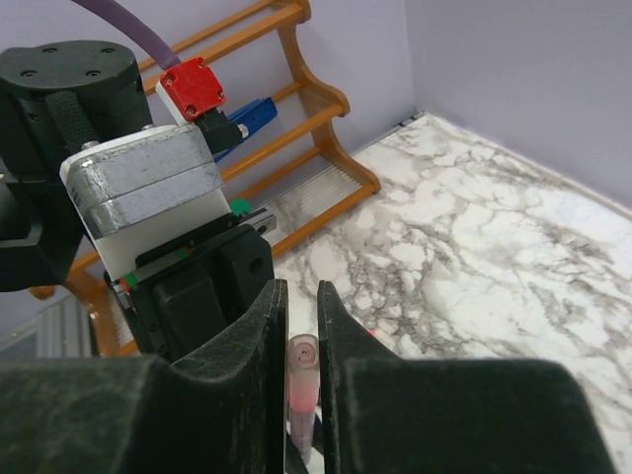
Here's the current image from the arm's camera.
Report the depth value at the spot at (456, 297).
492 millimeters
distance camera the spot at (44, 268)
222 millimeters
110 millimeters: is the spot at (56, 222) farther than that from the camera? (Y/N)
Y
